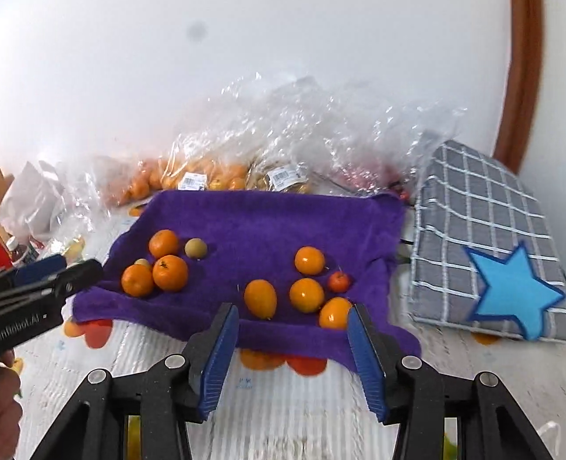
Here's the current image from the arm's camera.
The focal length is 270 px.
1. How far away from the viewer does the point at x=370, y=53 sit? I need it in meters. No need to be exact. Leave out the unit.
0.40
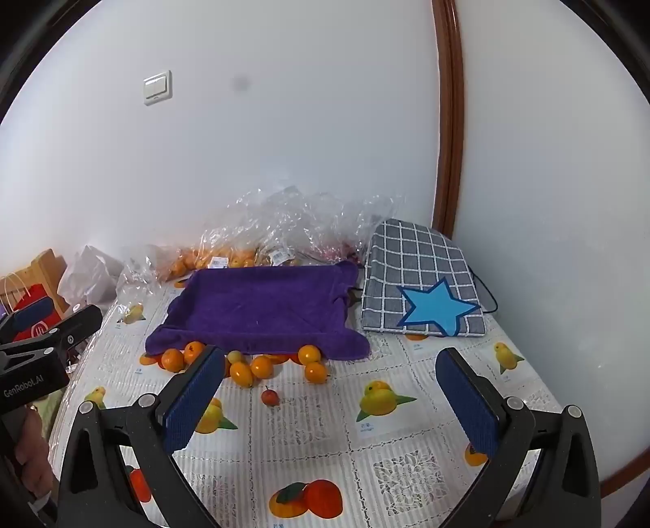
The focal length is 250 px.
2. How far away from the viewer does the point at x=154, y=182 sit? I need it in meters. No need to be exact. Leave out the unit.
0.55
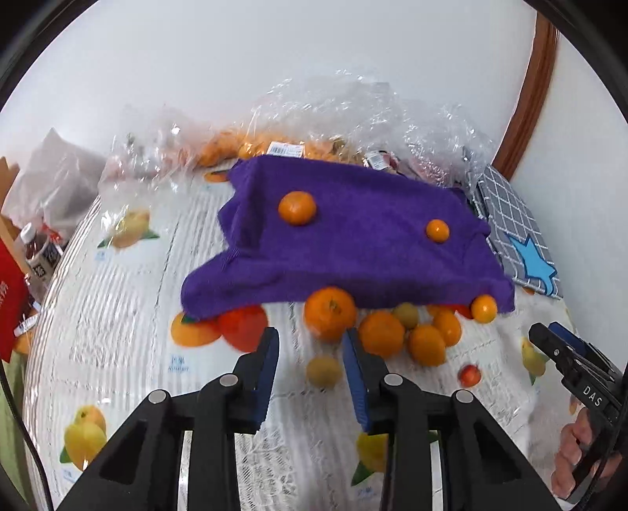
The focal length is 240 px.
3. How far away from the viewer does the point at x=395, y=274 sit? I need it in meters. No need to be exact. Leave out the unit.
0.21
